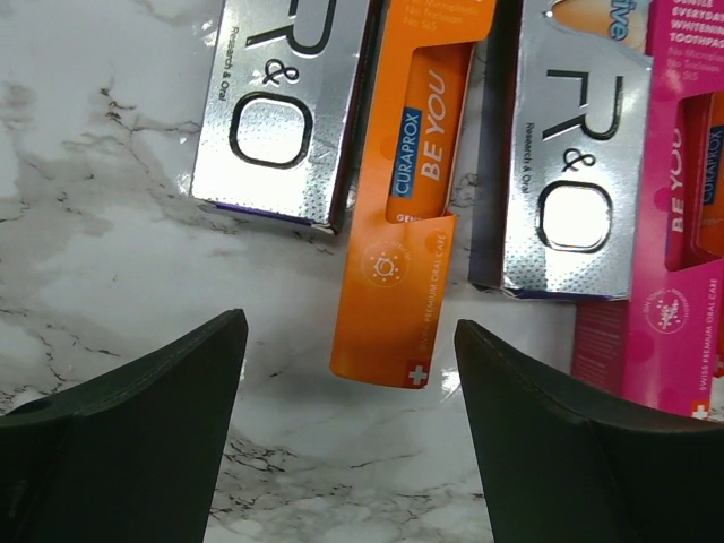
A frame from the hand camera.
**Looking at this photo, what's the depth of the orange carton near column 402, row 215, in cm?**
15.7

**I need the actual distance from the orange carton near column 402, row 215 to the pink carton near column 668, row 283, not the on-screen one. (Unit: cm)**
9.7

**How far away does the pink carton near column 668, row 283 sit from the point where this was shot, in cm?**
15.6

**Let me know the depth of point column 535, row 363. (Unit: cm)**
10.2

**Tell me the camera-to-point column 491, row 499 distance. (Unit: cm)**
10.9

